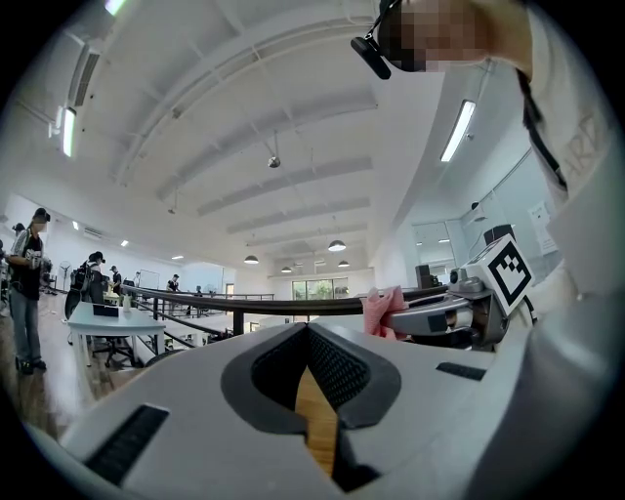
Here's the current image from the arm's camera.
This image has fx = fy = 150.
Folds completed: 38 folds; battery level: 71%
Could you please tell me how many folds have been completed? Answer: So far, 38 folds have been completed.
For the log: distance between the point at (211, 153) and the cloth at (383, 311)? Answer: Just about 383 centimetres.
In terms of depth, which comes first from the camera: the point at (201, 144) or the point at (178, 218)? Answer: The point at (201, 144), it seems.
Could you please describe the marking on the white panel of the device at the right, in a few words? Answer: A black-and-white square marker pattern
Which is the more distant of the point at (211, 153) and the cloth at (383, 311)? Answer: The point at (211, 153) is further.
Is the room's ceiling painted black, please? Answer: No, it's white.
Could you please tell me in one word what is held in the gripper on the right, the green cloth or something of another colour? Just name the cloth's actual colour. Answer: Pink
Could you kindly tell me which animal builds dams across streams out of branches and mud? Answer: Beavers build dams across streams out of branches and mud.
Depth estimate for the point at (229, 177), please. Answer: 330 centimetres.
